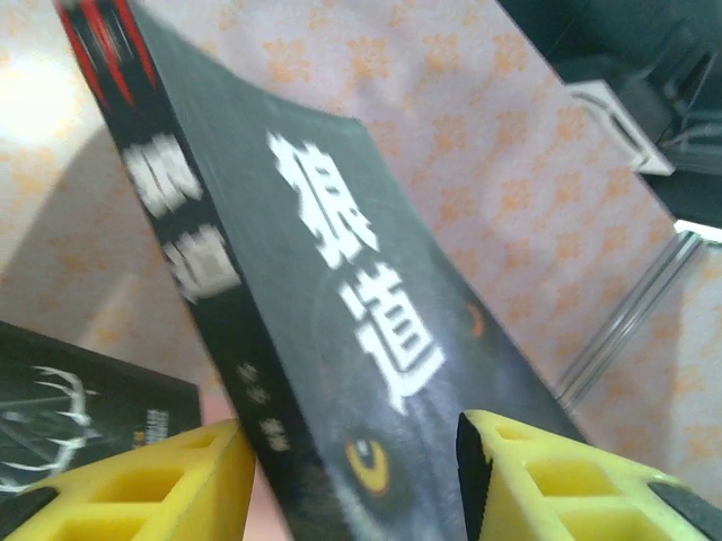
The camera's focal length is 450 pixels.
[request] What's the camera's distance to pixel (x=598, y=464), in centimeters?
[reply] 6.8 centimeters
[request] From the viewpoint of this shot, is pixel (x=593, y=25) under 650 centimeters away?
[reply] Yes
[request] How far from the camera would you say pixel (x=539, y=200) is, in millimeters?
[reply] 651 millimeters
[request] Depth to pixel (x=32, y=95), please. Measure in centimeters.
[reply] 42.8 centimeters
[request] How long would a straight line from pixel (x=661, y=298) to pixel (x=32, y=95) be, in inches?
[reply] 36.7 inches
